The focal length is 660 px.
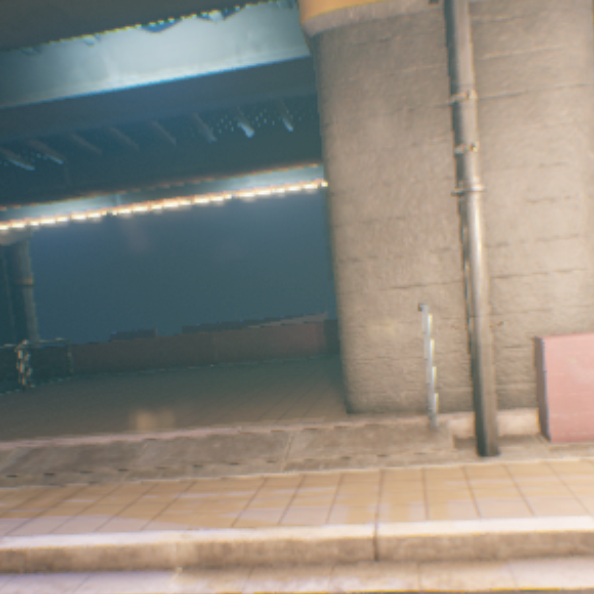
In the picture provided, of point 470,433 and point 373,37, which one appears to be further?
point 373,37

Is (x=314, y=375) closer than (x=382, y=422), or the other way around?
(x=382, y=422)

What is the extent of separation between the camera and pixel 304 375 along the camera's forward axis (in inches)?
505

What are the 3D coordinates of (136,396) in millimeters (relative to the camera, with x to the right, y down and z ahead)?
(-3004, 1906, 12049)

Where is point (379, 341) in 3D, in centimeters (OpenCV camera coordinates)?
(97, 56, 772)

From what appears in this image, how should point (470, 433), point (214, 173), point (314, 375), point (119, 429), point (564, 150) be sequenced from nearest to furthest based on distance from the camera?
point (470, 433), point (564, 150), point (119, 429), point (314, 375), point (214, 173)

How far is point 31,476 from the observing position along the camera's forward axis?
6.59m

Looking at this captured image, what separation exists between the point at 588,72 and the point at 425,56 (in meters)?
1.76

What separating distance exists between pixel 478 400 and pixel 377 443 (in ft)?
3.56

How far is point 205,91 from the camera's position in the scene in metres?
19.2

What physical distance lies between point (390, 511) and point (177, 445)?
2.99m

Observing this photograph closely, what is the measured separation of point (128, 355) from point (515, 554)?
1525 cm

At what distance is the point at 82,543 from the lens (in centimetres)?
447

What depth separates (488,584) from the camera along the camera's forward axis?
3.69 m

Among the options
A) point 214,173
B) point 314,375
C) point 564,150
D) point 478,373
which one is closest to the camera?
point 478,373

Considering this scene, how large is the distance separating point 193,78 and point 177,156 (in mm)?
11897

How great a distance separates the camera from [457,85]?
5.85 metres

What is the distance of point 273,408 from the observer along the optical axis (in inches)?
349

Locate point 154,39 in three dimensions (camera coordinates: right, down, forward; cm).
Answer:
(-379, -669, 1820)

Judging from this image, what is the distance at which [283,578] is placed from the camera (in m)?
4.02

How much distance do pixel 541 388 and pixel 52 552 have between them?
4.47 m

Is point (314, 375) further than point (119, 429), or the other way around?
point (314, 375)

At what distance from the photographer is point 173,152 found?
1173 inches
